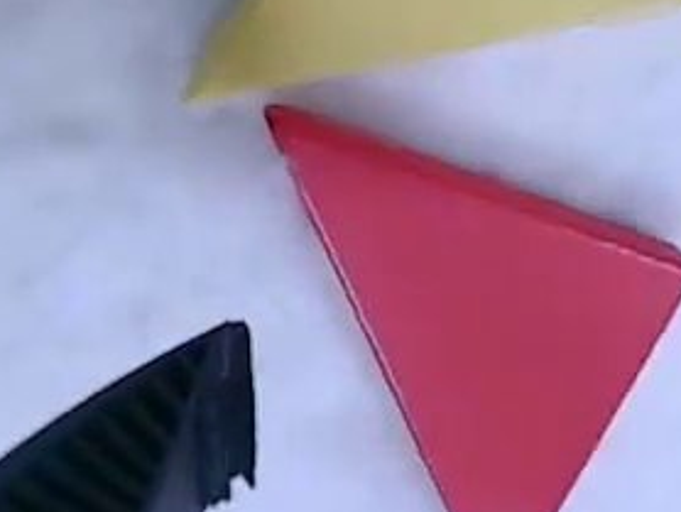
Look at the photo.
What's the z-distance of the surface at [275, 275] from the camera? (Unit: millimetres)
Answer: about 177mm
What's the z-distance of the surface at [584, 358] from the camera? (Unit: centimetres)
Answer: about 18.4cm
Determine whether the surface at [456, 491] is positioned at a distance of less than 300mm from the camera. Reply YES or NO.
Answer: YES
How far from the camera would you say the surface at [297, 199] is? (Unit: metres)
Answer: about 0.172m
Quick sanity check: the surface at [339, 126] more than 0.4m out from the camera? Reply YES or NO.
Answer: NO
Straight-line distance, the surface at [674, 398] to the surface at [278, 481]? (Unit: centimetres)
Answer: about 7.3cm
